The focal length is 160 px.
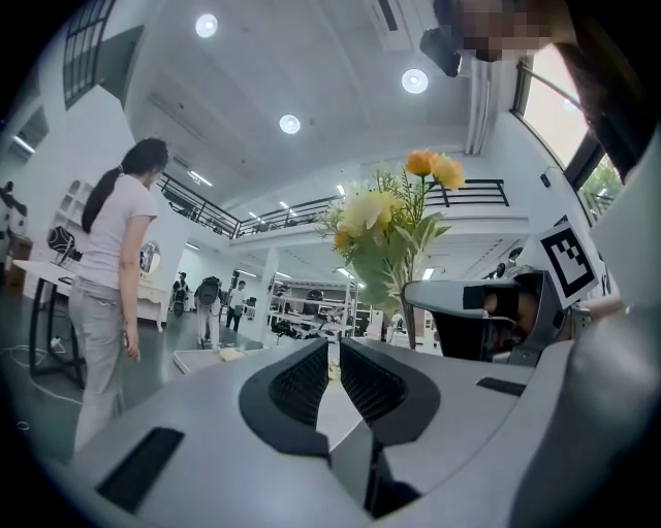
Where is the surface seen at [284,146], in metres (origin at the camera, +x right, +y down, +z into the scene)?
(-1.516, -3.758, 4.240)

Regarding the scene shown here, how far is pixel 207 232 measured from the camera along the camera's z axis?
3.984m

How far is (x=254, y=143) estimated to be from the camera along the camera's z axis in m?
4.080

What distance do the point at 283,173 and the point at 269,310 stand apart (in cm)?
487.0

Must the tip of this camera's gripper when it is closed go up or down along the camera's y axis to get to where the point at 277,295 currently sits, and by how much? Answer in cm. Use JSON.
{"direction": "down", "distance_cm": 65.1}

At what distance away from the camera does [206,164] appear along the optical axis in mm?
4565

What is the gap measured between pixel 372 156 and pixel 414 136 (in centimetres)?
128.0

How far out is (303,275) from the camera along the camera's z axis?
559.9 centimetres

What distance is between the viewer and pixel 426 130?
2.908 m

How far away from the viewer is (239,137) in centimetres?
380.0

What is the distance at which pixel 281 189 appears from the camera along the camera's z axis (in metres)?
5.976

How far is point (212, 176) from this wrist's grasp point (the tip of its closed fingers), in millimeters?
8114

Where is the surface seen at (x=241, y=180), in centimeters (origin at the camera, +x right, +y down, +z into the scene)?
(-377.7, -344.1, 555.1)

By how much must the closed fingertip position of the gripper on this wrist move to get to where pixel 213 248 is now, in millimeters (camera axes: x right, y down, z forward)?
(-3765, -530, 4147)

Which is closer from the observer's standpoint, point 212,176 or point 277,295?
point 277,295

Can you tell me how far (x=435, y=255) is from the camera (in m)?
3.332

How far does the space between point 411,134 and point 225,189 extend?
24.580ft

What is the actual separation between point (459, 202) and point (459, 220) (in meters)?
0.591

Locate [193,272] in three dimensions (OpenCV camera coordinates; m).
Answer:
(-4.565, 0.327, 4.174)

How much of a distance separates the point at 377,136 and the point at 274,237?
4043mm

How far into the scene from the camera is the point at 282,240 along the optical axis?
3674mm

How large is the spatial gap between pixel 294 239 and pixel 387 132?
3903mm
